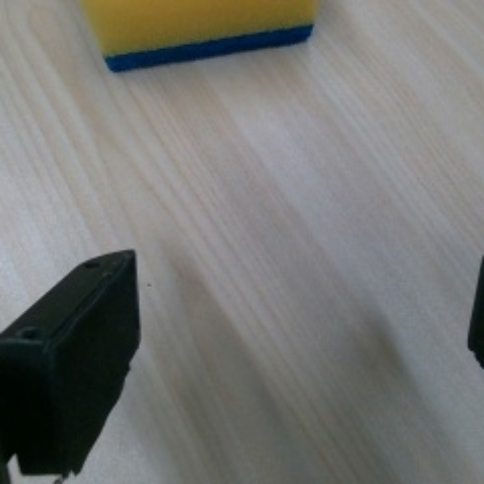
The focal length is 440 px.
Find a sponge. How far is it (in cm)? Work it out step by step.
Location: (154, 33)
Opposite edges: (97, 36), (307, 36)
Size in pixels = 307 - 97 = 210 px
Actual size ≈ 6.7 cm
Depth = focal length * actual size / size in pixels = 440 * 6.7 / 210 = 14.0 cm
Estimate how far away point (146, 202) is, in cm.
13.4
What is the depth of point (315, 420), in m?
0.12
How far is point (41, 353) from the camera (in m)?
0.06
